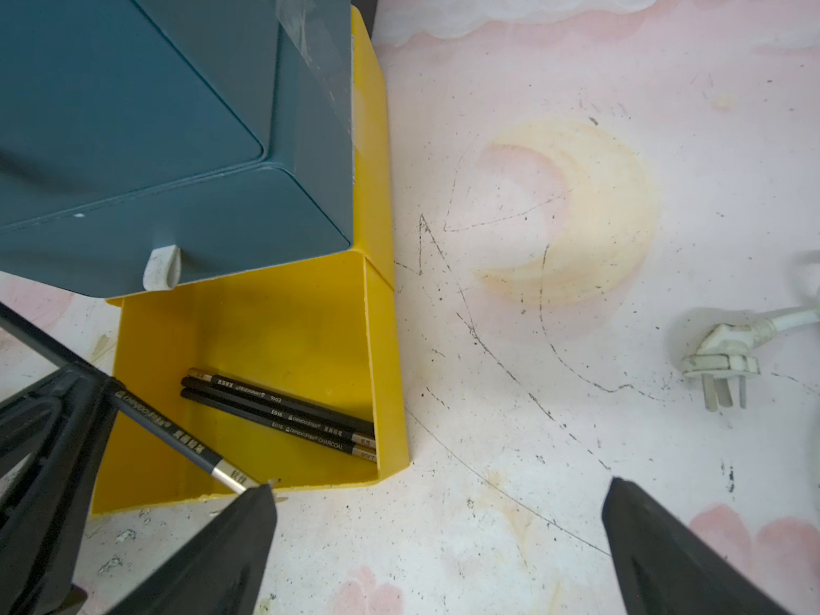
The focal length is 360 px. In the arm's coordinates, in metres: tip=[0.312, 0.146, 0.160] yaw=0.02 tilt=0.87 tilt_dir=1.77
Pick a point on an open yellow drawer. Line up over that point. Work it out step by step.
Open yellow drawer: at (262, 330)
Going straight down, the gripper lands at: (485, 477)
Offset right in the picture ≈ -0.174 m
Offset up in the picture ≈ 0.099 m
Picture right, in the arm's axes = (cos(yaw), sin(yaw)) = (cos(0.02), sin(0.02)) = (1.000, 0.020)
Picture up, in the arm's axes = (-sin(yaw), cos(yaw)) = (-0.020, 1.000)
Move = offset right × picture right + offset up × picture up = -0.174 × (1.000, 0.020) + 0.099 × (-0.020, 1.000) = (-0.176, 0.096) m
Goal = tip + move = (0.312, 0.146) + (-0.176, 0.096) = (0.136, 0.242) m
Distance to move = √((-0.176)² + 0.096²) = 0.200 m
Lined up to begin with (within 0.02 m)? 0.200 ≥ 0.02, so no
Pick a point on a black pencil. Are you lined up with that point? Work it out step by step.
Black pencil: at (166, 424)
Going straight down, the gripper lands at: (485, 477)
Offset right in the picture ≈ -0.121 m
Offset up in the picture ≈ 0.022 m
Picture right, in the arm's axes = (cos(yaw), sin(yaw)) = (cos(0.02), sin(0.02)) = (1.000, 0.020)
Picture up, in the arm's axes = (-sin(yaw), cos(yaw)) = (-0.020, 1.000)
Move = offset right × picture right + offset up × picture up = -0.121 × (1.000, 0.020) + 0.022 × (-0.020, 1.000) = (-0.121, 0.020) m
Goal = tip + move = (0.312, 0.146) + (-0.121, 0.020) = (0.191, 0.166) m
Distance to move = √((-0.121)² + 0.020²) = 0.123 m
Lined up (within 0.02 m)? 0.123 ≥ 0.02, so no
